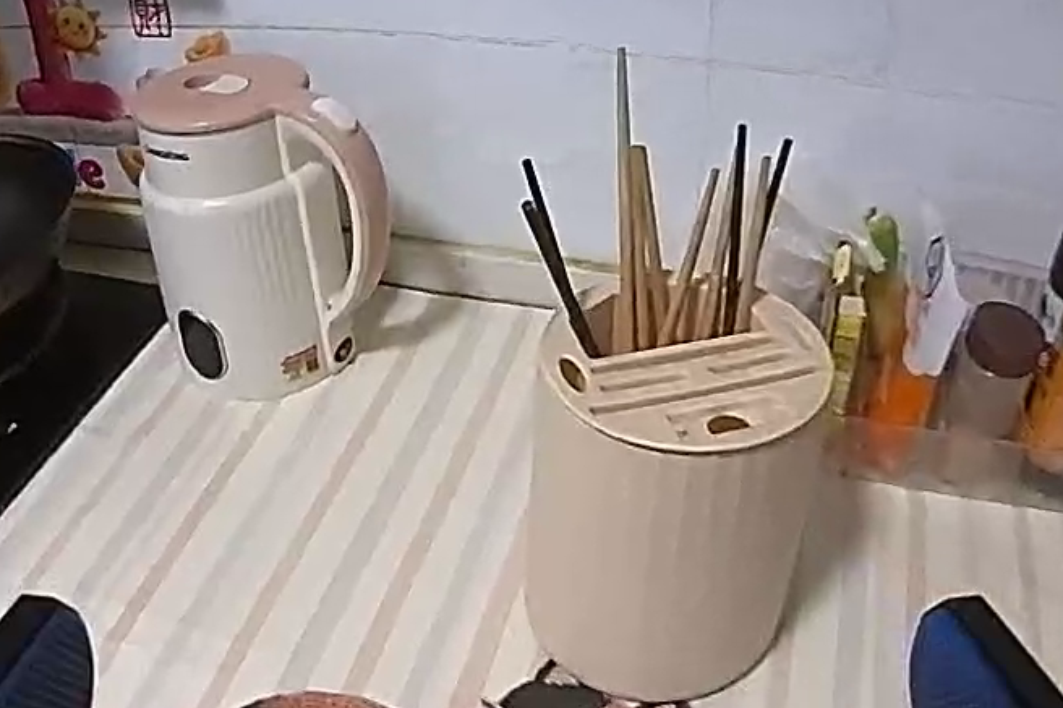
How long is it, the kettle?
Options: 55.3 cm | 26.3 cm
26.3 cm
